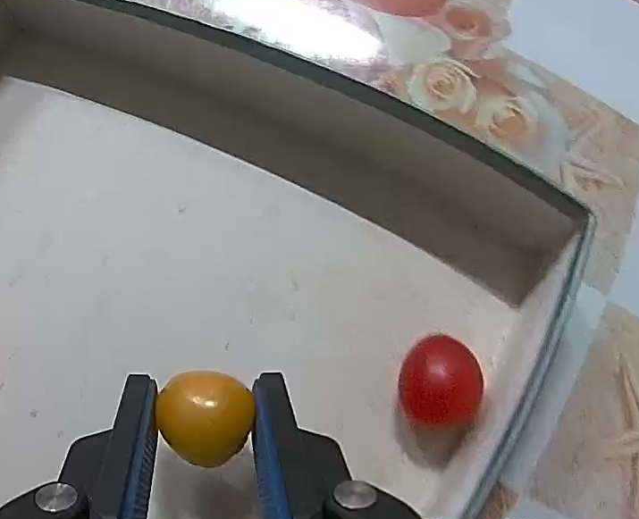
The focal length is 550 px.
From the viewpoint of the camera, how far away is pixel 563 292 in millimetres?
122

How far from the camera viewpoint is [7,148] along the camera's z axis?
16.4cm

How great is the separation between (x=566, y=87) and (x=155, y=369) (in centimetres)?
16.3

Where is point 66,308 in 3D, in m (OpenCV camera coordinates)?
(-0.074, 0.015, 0.149)

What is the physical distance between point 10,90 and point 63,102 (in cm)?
2.6

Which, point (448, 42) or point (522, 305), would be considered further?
point (448, 42)

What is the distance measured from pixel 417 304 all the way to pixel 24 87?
15.3 centimetres

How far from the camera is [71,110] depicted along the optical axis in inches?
6.61

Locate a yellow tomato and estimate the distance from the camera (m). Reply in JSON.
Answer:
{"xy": [205, 417], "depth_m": 0.107}

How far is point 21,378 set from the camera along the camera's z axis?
143mm

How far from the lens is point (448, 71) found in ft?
0.569

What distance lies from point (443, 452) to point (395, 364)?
0.028 metres

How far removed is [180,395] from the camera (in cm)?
11.0

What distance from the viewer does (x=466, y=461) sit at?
0.426 feet

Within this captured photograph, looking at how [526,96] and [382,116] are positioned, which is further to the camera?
[526,96]

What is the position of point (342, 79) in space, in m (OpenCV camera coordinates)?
(0.007, -0.046, 0.135)

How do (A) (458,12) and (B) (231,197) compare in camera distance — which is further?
(A) (458,12)

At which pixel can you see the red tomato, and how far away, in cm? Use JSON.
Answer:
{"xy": [440, 379], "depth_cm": 12.9}

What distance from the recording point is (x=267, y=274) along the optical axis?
15.4 cm
